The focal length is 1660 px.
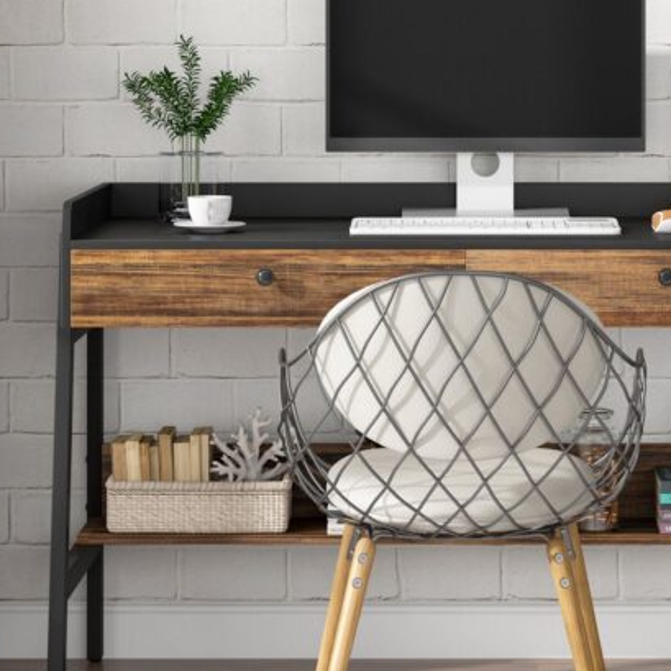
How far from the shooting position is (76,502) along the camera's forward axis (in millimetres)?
3502

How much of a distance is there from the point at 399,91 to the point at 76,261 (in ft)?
2.42

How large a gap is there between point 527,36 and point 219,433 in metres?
1.01

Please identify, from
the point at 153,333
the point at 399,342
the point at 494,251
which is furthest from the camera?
the point at 153,333

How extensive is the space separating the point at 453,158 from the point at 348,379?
1010 mm

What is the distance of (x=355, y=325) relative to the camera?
242cm

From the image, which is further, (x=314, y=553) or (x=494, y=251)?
(x=314, y=553)

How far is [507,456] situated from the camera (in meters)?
2.52

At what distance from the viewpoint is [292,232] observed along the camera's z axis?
3.06 meters

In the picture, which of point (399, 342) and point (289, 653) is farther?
point (289, 653)

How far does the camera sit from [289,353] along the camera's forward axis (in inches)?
135

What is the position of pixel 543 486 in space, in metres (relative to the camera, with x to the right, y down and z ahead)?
(0.32, 0.23, 2.53)

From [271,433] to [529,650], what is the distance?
683 millimetres

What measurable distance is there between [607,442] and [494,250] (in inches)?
18.2

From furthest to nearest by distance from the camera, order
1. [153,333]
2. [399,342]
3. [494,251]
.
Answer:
[153,333] > [494,251] > [399,342]

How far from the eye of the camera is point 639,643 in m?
3.40

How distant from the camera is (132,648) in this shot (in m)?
3.47

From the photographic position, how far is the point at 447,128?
324 centimetres

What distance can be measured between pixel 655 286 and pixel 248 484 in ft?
2.78

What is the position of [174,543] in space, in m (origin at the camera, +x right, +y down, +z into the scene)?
(-0.29, 0.38, 3.13)

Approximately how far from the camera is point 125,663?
3.45 metres

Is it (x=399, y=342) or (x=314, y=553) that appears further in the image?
(x=314, y=553)

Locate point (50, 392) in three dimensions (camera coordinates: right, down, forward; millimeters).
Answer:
(-575, 114, 3432)
